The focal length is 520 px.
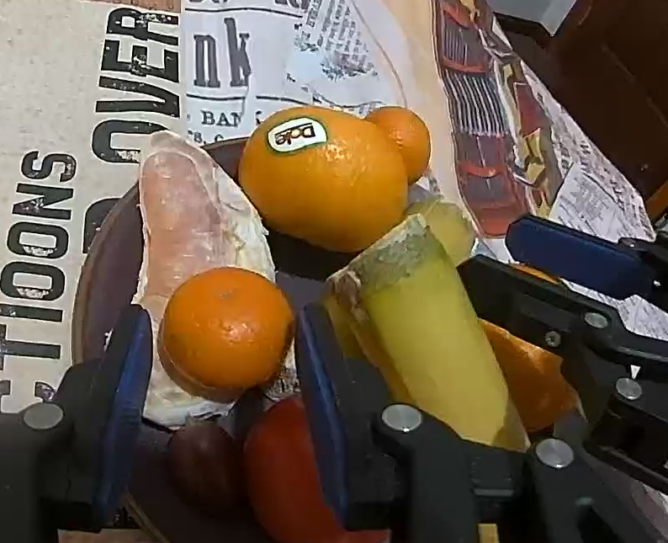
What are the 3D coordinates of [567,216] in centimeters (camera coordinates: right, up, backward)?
(15.2, 2.9, -30.9)

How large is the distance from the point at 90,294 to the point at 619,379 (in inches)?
5.70

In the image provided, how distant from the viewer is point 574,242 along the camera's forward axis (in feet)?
0.573

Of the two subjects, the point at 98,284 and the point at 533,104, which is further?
the point at 533,104

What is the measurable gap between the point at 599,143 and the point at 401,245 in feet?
6.451

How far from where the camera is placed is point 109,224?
6.20 inches

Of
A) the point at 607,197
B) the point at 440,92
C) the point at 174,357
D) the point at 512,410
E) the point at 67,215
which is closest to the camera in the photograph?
the point at 174,357

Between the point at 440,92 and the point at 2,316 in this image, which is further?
the point at 440,92

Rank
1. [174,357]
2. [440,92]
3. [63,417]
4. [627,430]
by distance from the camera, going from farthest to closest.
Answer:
[440,92] → [174,357] → [627,430] → [63,417]

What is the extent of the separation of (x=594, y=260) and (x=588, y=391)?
0.239ft

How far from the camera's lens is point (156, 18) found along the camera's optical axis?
0.255 metres

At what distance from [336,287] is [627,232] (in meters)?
0.286

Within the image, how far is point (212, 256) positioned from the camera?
160mm

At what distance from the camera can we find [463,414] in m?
0.141

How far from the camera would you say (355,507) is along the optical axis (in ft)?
0.240

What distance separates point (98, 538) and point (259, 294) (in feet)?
0.288

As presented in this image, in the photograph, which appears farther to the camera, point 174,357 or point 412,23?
point 412,23

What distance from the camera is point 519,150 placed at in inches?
12.94

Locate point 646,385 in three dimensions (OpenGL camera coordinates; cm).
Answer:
(7.4, -2.9, -10.4)

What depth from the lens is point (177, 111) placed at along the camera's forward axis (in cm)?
22.9

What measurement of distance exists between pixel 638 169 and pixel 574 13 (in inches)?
27.19

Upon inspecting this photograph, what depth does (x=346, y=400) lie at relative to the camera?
0.090m

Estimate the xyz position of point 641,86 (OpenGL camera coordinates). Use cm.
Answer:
(124.2, 64.0, -167.6)
